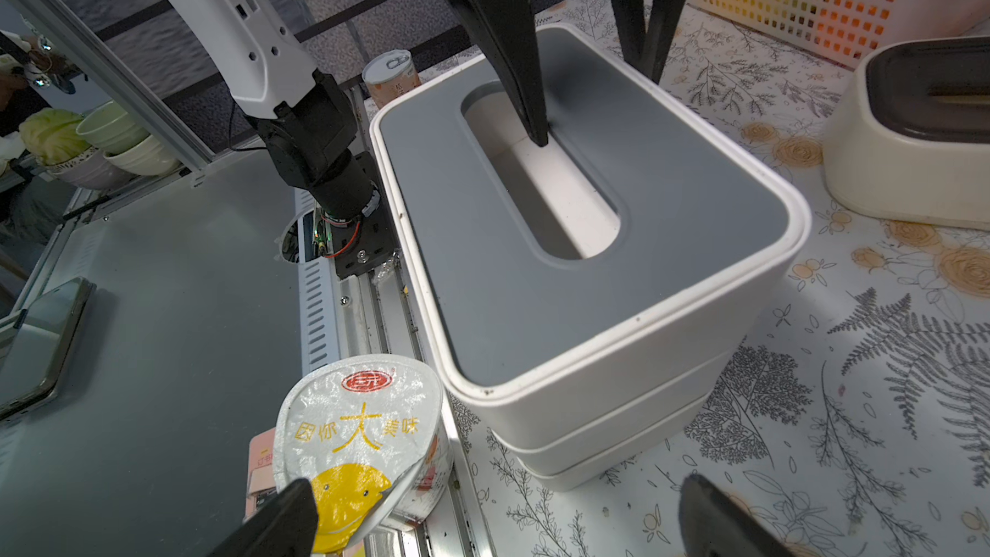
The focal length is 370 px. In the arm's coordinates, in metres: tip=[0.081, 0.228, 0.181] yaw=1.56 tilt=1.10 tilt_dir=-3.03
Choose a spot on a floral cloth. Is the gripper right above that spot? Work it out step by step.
Floral cloth: pixel (852, 432)
Spot straight below the gripper: (562, 540)
Error right in the image ≈ 0.181 m
Error up in the image ≈ 0.050 m
Image right, in the arm's axes = (cos(yaw), sin(yaw)) = (cos(1.56), sin(1.56)) = (0.011, 1.000)
Image up, in the arm's axes = (-sin(yaw), cos(yaw)) = (-1.000, 0.011)
Move = error right × image right + error up × image up = 0.181 × (0.011, 1.000) + 0.050 × (-1.000, 0.011) = (-0.048, 0.182) m
Goal = tip + move = (0.081, 0.228) + (-0.048, 0.182) = (0.033, 0.410) m
Distance to move = √((-0.048)² + 0.182²) = 0.188 m
Lined up (within 0.02 m)? 0.188 ≥ 0.02, so no
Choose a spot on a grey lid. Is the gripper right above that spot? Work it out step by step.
Grey lid: pixel (523, 304)
Spot straight below the gripper: (562, 540)
Error right in the image ≈ 0.009 m (measured in the arm's xy plane; from this camera angle, the point appears left of the landing spot)
Error up in the image ≈ 0.051 m
Image right, in the arm's axes = (cos(yaw), sin(yaw)) = (cos(1.56), sin(1.56)) = (0.011, 1.000)
Image up, in the arm's axes = (-sin(yaw), cos(yaw)) = (-1.000, 0.011)
Move = error right × image right + error up × image up = 0.009 × (0.011, 1.000) + 0.051 × (-1.000, 0.011) = (-0.051, 0.010) m
Goal = tip + move = (0.081, 0.228) + (-0.051, 0.010) = (0.030, 0.238) m
Distance to move = √((-0.051)² + 0.010²) = 0.052 m
Lined up (within 0.02 m)? 0.052 ≥ 0.02, so no
